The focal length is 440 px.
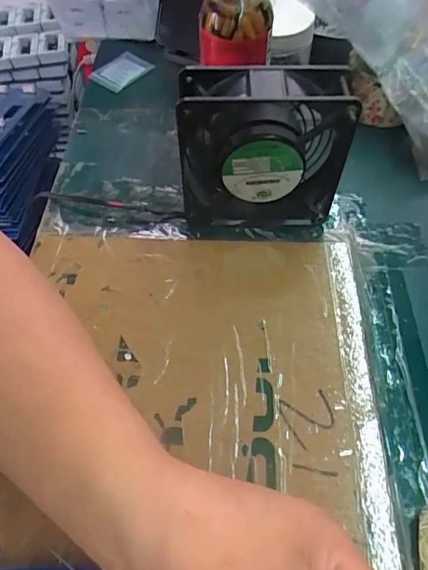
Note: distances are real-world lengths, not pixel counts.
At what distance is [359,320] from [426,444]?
9.2 centimetres

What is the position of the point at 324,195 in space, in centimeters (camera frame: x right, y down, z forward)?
(8.9, -7.2, 35.0)

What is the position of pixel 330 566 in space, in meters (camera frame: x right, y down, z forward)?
(0.044, 0.106, 0.165)

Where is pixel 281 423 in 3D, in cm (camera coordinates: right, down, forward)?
(4.4, 8.9, 28.2)

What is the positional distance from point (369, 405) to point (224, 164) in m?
0.19

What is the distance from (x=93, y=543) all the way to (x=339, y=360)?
0.623 feet

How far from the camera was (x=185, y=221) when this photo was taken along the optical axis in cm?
37.3

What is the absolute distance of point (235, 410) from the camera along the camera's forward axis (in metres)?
0.29

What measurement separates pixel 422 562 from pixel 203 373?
16.2cm

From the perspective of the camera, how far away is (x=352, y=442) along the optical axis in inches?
10.75

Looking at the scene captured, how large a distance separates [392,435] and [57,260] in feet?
0.91

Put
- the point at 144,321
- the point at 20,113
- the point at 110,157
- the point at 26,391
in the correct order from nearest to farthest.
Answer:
the point at 26,391, the point at 144,321, the point at 110,157, the point at 20,113

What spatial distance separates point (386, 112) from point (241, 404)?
0.32m

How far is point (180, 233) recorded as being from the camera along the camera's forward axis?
0.37 meters

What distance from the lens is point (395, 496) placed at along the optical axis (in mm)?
259

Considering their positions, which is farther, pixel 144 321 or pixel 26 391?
pixel 144 321

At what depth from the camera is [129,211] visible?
37.6cm

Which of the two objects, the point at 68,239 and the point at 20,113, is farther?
the point at 20,113

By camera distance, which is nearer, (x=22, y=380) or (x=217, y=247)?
(x=22, y=380)

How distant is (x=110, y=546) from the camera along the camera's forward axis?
17.9 centimetres

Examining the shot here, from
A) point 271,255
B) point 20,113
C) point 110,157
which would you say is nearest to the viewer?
point 271,255

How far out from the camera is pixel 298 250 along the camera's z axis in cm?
35.3

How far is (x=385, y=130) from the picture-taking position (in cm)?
44.0
